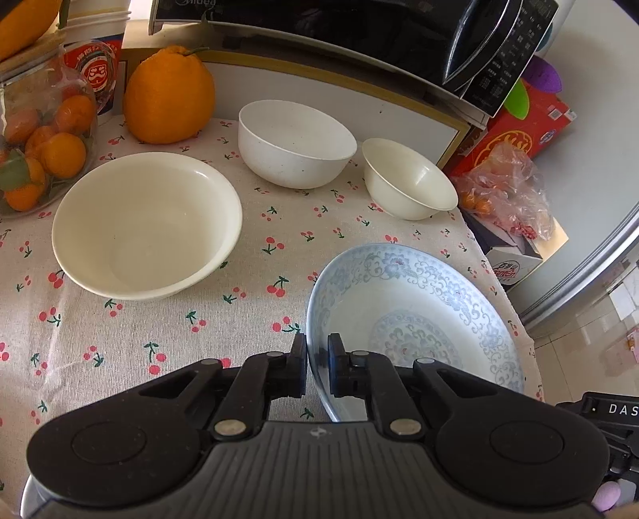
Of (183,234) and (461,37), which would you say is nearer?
(183,234)

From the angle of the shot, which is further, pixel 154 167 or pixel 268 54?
pixel 268 54

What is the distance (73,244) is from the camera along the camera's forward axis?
12.3 centimetres

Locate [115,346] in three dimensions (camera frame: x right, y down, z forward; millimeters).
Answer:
(-112, 42, 134)

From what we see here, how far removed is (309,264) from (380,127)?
0.277m

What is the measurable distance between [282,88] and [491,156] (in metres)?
0.460

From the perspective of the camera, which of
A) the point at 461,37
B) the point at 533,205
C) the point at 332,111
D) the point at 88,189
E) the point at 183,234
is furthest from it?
the point at 533,205

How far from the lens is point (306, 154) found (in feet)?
0.965

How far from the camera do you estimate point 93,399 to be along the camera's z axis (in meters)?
0.111

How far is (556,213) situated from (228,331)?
781mm

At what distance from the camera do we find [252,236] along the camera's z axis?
0.707ft

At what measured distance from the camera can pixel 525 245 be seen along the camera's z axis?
0.573 m

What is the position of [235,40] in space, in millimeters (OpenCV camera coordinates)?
(-98, -274, 264)

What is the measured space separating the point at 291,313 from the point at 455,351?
0.406 ft

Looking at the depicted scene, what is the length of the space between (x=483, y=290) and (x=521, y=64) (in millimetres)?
322

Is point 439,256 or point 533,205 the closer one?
point 439,256

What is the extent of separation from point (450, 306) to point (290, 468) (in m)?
0.199

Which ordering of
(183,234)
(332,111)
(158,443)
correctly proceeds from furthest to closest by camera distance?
(332,111) → (183,234) → (158,443)

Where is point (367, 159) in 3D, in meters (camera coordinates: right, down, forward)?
(0.046, -0.103, 0.260)

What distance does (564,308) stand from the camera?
22.56 inches

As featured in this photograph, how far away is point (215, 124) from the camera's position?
29.0 centimetres

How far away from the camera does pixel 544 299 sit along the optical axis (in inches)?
23.49

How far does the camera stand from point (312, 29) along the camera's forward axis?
0.731 feet
